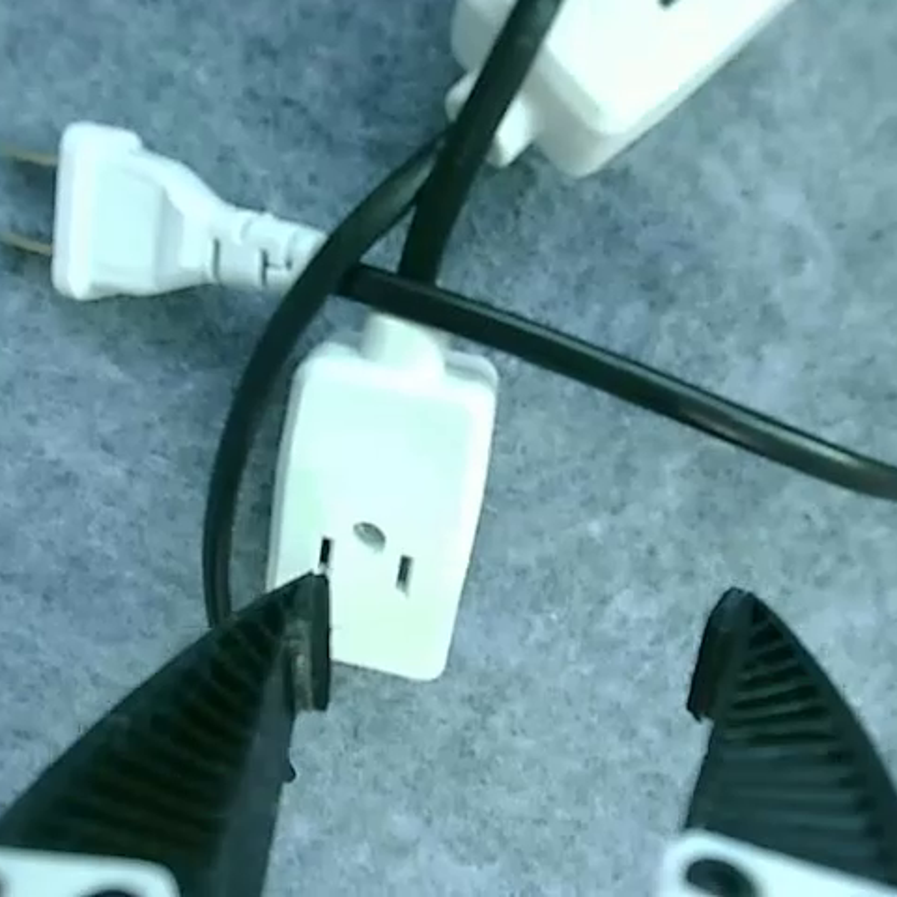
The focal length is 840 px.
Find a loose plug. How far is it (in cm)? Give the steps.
Position in the image: (139, 213)
Edges: (110, 296), (180, 164)
Span in the image = √((180 − 110)² + (296 − 164)²) = 149 px
Actual span ≈ 2.2 cm
Depth = focal length × actual span ÷ span in the image = 840 × 2.2 ÷ 149 = 12.4 cm
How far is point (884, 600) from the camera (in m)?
0.151
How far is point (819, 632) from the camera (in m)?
0.153
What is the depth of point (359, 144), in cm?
13.0
